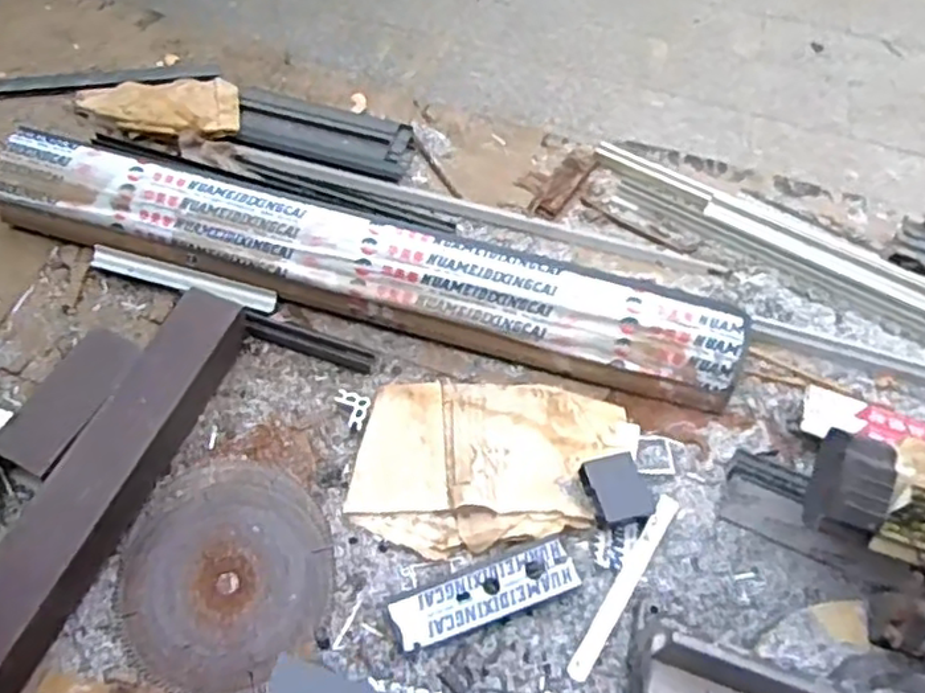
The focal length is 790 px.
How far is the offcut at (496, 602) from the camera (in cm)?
88.6
